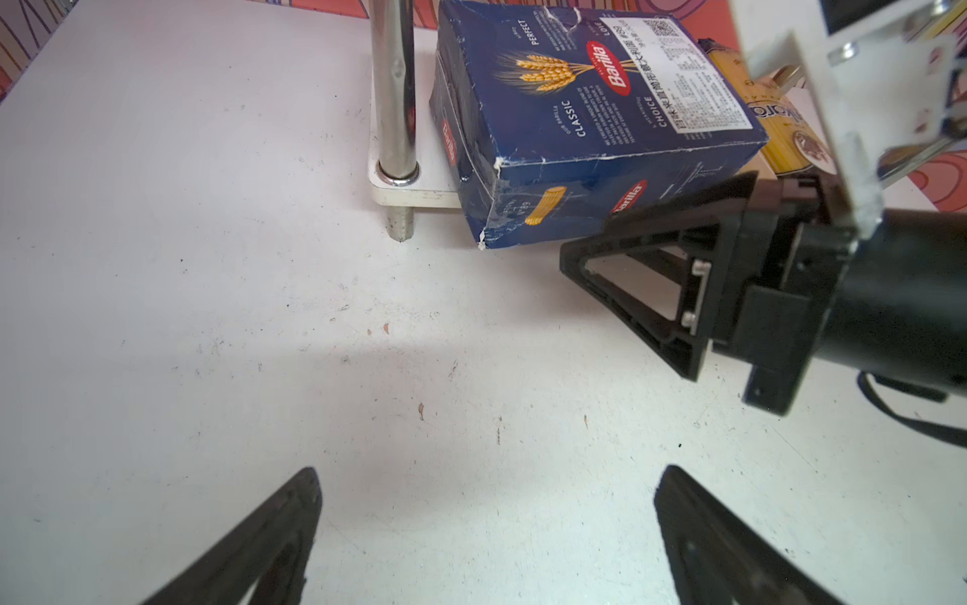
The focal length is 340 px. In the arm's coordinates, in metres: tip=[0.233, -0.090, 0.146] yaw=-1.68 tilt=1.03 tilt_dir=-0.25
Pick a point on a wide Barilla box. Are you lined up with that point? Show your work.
Wide Barilla box: at (589, 116)
Going straight down, the gripper lands at: (435, 503)
Offset right in the image ≈ 0.061 m
Offset up in the image ≈ 0.179 m
Image right, in the arm's axes = (cos(yaw), sin(yaw)) = (cos(-1.68), sin(-1.68)) = (-0.109, -0.994)
Image up, in the arm's axes = (-sin(yaw), cos(yaw)) = (0.994, -0.109)
Move = offset right × image right + offset up × image up = 0.061 × (-0.109, -0.994) + 0.179 × (0.994, -0.109) = (0.171, -0.080) m
New position = tip + move = (0.233, -0.090) + (0.171, -0.080) = (0.404, -0.170) m
Distance to move = √(0.171² + (-0.080)²) = 0.189 m
Lined up (within 0.02 m)? 0.189 ≥ 0.02, so no
